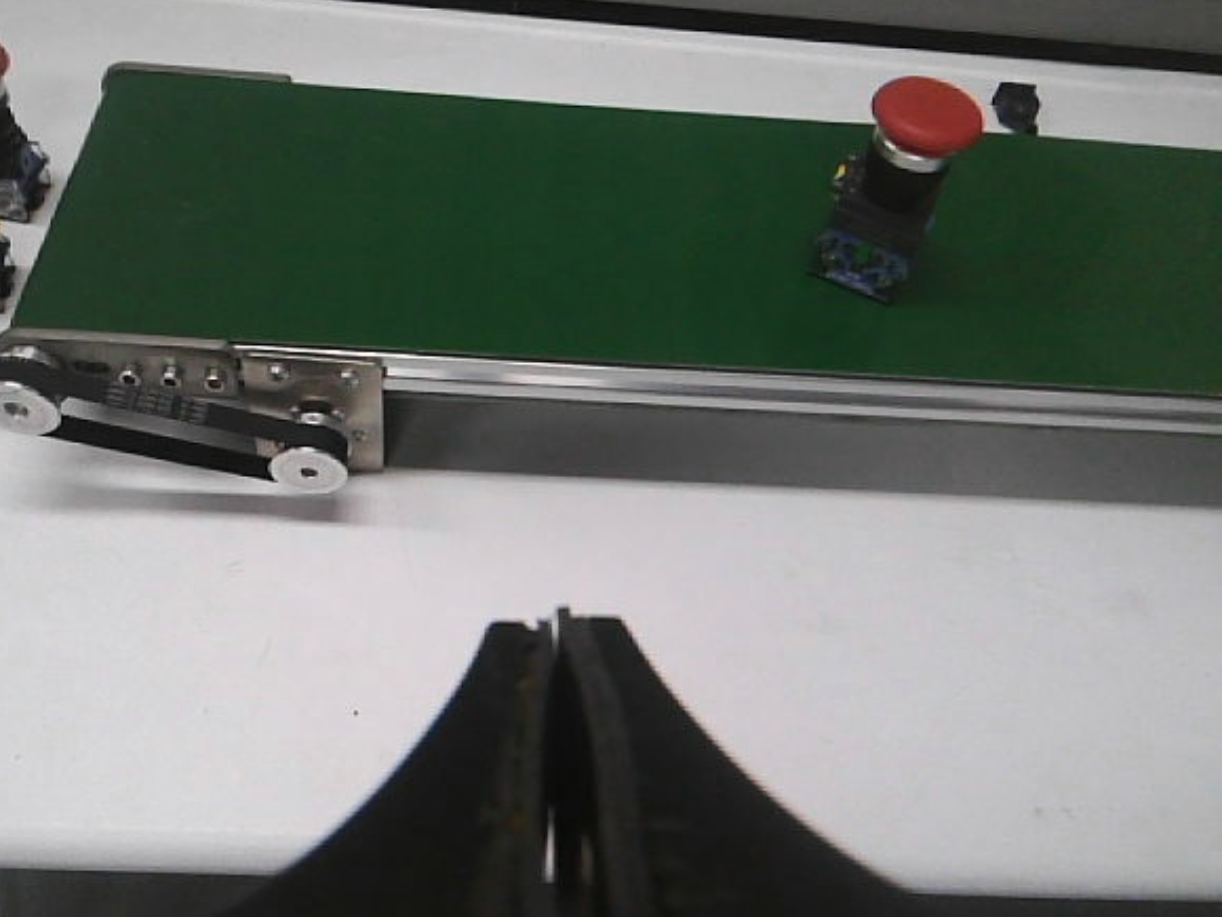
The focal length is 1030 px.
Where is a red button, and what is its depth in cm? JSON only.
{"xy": [923, 116], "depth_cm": 36.1}
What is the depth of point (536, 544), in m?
0.405
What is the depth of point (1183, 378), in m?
0.390
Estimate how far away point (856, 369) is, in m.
0.379
